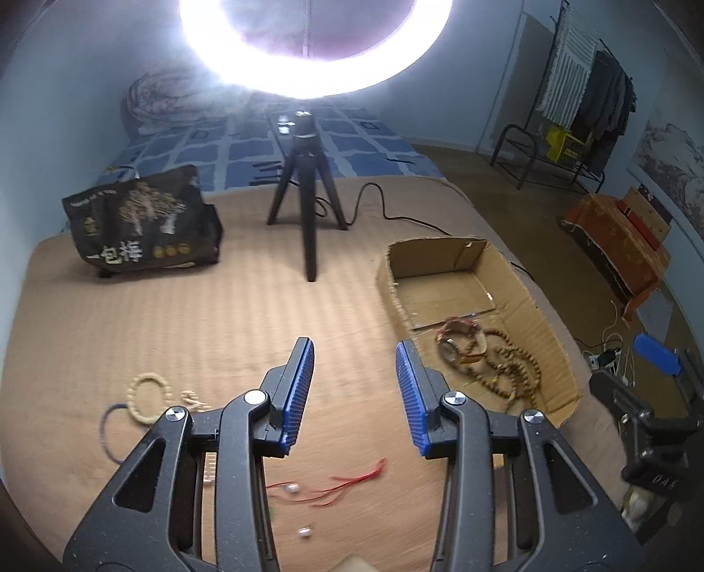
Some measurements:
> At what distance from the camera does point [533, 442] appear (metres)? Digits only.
0.051
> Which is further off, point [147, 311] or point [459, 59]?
point [459, 59]
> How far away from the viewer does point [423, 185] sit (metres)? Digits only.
0.566
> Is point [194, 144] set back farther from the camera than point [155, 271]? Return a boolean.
true
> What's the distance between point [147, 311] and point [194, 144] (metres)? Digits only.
0.602
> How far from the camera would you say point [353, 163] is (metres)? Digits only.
0.612
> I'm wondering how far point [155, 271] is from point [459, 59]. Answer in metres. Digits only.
1.952
